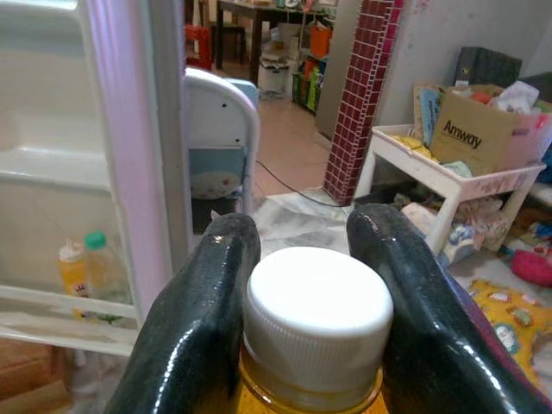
the white cap grasp width	2.7 centimeters
the white cap depth	6.3 centimeters
